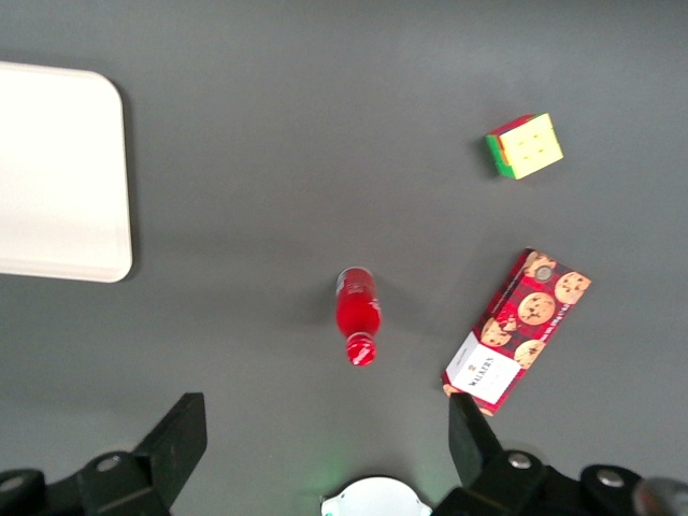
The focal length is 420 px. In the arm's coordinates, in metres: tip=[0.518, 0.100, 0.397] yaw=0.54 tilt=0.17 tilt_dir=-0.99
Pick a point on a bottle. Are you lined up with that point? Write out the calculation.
Bottle: pixel (359, 317)
Going straight down, the gripper lands at: (339, 207)
Gap right in the image ~ 0.020 m
Gap up in the image ~ -0.098 m
Image right, in the arm's axes = (cos(yaw), sin(yaw)) = (cos(0.54), sin(0.54)) = (0.858, 0.514)
Image up, in the arm's axes = (-sin(yaw), cos(yaw)) = (-0.514, 0.858)
Move = gap right * image right + gap up * image up = 0.020 * (0.858, 0.514) + (-0.098) * (-0.514, 0.858) = (0.068, -0.074) m
Goal = tip + move = (0.518, 0.100) + (0.068, -0.074) = (0.586, 0.026) m
Length of the move = sqrt(0.068**2 + (-0.074)**2) = 0.100 m
Lined up (within 0.02 m)? 0.100 >= 0.02, so no
